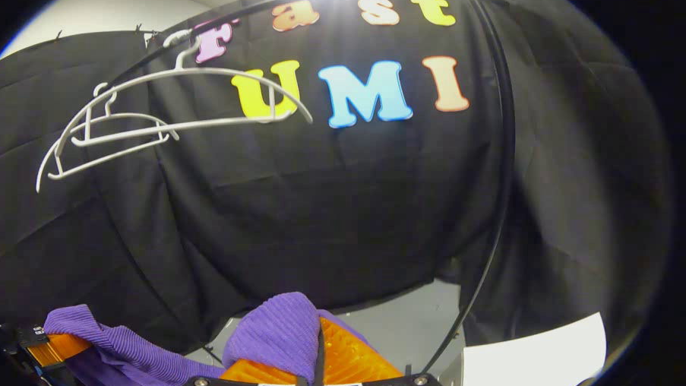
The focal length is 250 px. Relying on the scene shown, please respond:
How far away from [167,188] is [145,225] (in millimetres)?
248

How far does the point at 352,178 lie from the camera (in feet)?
3.450

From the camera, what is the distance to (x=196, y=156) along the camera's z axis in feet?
3.233

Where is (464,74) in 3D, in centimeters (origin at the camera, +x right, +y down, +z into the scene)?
(57.1, -61.4, 89.1)

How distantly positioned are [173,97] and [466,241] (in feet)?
5.769

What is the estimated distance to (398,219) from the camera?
1.118 meters

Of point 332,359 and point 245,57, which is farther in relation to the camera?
point 245,57

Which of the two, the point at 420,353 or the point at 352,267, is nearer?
the point at 420,353

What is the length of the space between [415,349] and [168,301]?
1.288m

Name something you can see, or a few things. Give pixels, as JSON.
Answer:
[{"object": "hangers", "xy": [165, 118]}, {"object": "white panel", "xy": [537, 368]}]

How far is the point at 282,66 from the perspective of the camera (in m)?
0.923

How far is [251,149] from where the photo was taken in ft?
3.289

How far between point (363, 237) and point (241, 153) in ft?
2.348

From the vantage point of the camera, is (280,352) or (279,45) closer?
(280,352)

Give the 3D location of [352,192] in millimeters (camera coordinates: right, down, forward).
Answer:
(41, -2, 1070)

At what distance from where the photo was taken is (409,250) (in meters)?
1.185

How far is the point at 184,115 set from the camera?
96.2 cm

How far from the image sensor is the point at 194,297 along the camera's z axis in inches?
42.93
